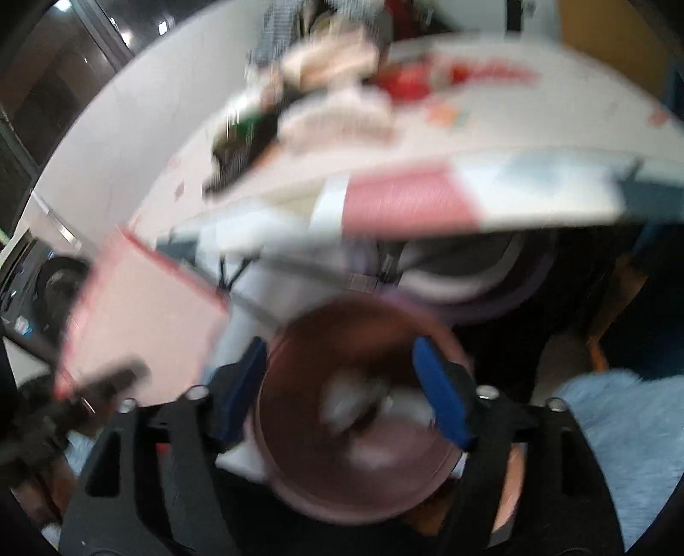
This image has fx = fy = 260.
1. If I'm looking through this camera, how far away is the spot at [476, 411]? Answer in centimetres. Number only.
6.8
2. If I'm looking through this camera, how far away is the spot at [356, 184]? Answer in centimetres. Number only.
16.7
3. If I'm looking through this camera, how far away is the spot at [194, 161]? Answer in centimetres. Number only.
40.3
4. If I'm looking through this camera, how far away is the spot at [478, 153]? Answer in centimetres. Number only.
13.8
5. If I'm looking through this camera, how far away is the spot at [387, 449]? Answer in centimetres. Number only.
33.2
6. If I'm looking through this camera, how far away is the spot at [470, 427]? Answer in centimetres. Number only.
6.3
